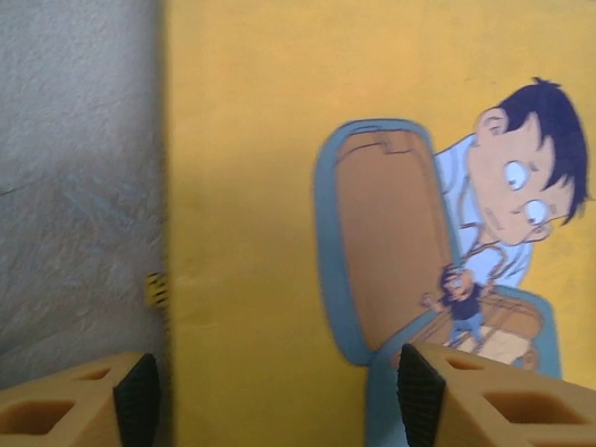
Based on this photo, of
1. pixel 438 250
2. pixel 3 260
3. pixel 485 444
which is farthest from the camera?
pixel 438 250

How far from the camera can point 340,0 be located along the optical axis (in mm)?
103

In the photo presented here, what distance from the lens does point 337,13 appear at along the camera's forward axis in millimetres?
103

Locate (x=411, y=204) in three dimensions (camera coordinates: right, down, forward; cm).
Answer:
(2.8, -0.5, 11.4)

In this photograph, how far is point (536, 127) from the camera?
131 millimetres

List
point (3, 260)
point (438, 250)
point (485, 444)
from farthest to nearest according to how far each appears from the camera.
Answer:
point (438, 250) > point (3, 260) > point (485, 444)

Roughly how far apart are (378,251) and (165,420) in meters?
0.062

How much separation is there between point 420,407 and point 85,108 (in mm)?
86

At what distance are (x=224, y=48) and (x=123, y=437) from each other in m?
0.077

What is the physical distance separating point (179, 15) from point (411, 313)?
0.088 metres

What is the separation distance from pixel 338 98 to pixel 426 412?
6.8 centimetres

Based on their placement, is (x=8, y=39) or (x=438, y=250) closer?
(x=8, y=39)

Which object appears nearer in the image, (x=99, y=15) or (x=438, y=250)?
(x=99, y=15)

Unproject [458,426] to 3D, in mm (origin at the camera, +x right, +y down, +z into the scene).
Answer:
(24, 30, 68)

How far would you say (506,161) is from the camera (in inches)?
5.00

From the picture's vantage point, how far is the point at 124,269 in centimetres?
9.1

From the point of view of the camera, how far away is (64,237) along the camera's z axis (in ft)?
0.282

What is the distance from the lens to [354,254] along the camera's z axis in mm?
108

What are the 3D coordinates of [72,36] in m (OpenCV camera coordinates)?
(-0.045, -0.037, 0.084)

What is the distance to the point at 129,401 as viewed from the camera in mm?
78

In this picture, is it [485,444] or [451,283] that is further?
[451,283]

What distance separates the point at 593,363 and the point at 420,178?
87 millimetres

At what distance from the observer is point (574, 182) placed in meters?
0.138
